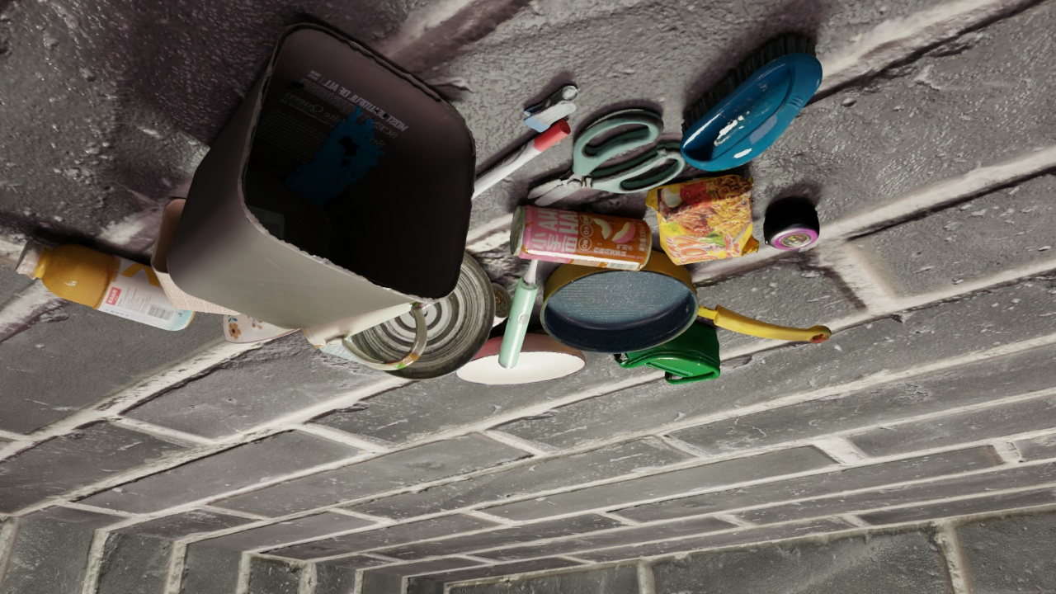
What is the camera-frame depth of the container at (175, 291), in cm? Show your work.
Opposite edges: (172, 199), (228, 314)
Actual size across the view ≈ 14.2 cm
Size in the image = √((228 - 172)² + (314 - 199)²) = 128 px
Focal length ≈ 760 px
Depth = focal length · actual size / size in the image = 760 · 14.2 / 128 = 84.3 cm
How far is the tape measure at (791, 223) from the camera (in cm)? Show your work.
Opposite edges: (763, 224), (819, 224)
Actual size across the view ≈ 6.1 cm
Size in the image = 819 - 763 = 56 px
Depth = focal length · actual size / size in the image = 760 · 6.1 / 56 = 82.8 cm
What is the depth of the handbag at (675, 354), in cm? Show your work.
Opposite edges: (620, 366), (714, 327)
Actual size across the view ≈ 14.6 cm
Size in the image = √((714 - 620)² + (366 - 327)²) = 102 px
Depth = focal length · actual size / size in the image = 760 · 14.6 / 102 = 108.8 cm
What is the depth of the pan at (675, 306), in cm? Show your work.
Opposite edges: (561, 342), (823, 326)
Actual size across the view ≈ 33.0 cm
Size in the image = √((823 - 561)² + (342 - 326)²) = 262 px
Depth = focal length · actual size / size in the image = 760 · 33.0 / 262 = 95.7 cm
